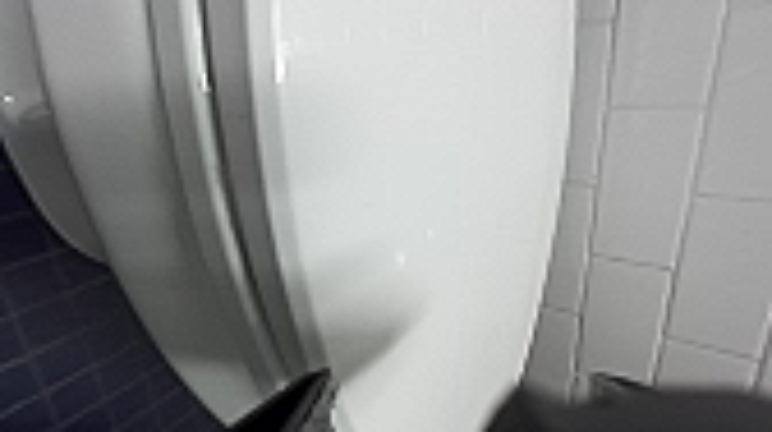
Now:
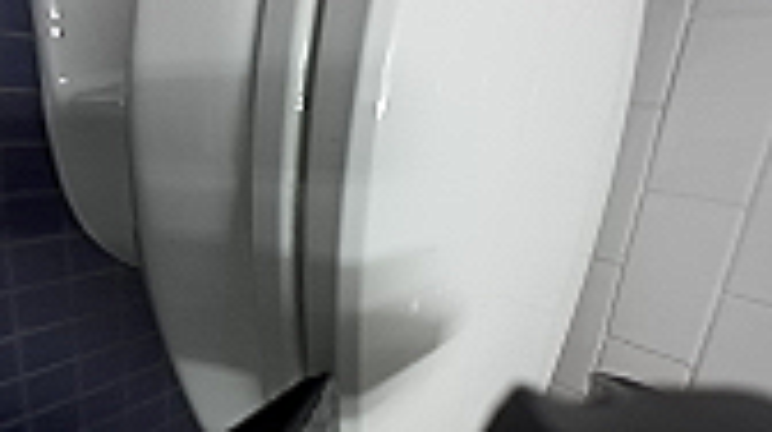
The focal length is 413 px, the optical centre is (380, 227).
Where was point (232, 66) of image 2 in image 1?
[137, 62]
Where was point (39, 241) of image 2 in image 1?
[26, 263]
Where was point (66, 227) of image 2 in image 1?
[51, 245]
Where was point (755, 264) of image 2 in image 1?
[721, 162]
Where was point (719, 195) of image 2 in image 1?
[679, 100]
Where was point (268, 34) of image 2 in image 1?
[163, 24]
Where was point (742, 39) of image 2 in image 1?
out of view
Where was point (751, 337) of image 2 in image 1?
[724, 234]
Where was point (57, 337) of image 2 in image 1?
[69, 350]
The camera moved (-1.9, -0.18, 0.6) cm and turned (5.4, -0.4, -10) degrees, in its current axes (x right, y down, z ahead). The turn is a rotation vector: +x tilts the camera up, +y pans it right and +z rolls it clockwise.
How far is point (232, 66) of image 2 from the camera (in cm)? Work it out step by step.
Match in image 1: (137, 62)
Lens distortion: small
Without the rotation = (137, 62) rotated by (-5.4, 0.4, 10) degrees = (177, 69)
Parallax in x = 177 − 232 = -55 px
Pixels from centre = 177 − 380 = -203 px
Depth = (focal length × move right − pixels from centre × move ahead) ÷ parallax = (413 × (-1.9) − (-203) × 0.6) ÷ (-55) = (-784.7 − (-121.8)) ÷ (-55) = -662.9 ÷ (-55) = 12.1 cm
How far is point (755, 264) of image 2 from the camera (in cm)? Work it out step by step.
Match in image 1: (721, 162)
Lens distortion: small
Without the rotation = (721, 162) rotated by (-5.4, 0.4, 10) degrees = (727, 261)
Parallax in x = 727 − 755 = -28 px
Pixels from centre = 727 − 380 = 347 px
Depth = (focal length × move right − pixels from centre × move ahead) ÷ parallax = (413 × (-1.9) − 347 × 0.6) ÷ (-28) = (-784.7 − 208.2) ÷ (-28) = -992.9 ÷ (-28) = 35.5 cm
